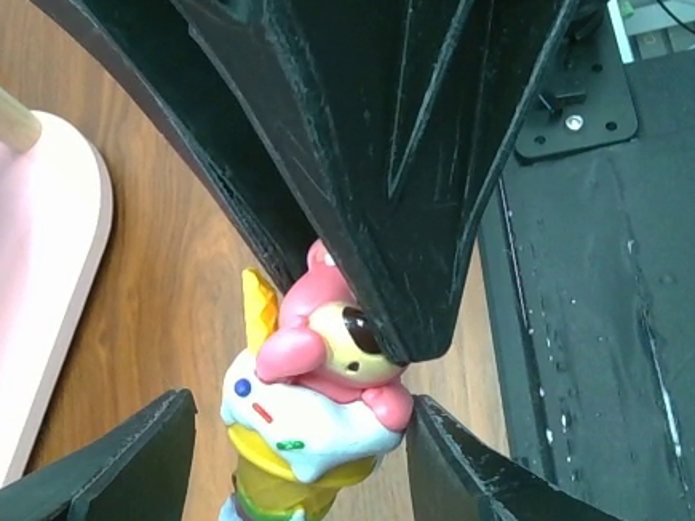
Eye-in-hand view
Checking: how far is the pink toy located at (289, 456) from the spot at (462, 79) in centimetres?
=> 7.6 centimeters
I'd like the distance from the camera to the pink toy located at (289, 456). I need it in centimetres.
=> 11.8 centimeters
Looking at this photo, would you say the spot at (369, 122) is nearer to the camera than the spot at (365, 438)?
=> Yes
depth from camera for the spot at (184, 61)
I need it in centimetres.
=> 10.8 centimeters
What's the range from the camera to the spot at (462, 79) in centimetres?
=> 11.2 centimeters
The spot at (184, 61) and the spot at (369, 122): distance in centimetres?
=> 3.5 centimeters
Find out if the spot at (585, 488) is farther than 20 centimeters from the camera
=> Yes
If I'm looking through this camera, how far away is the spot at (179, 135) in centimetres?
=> 11.2 centimeters
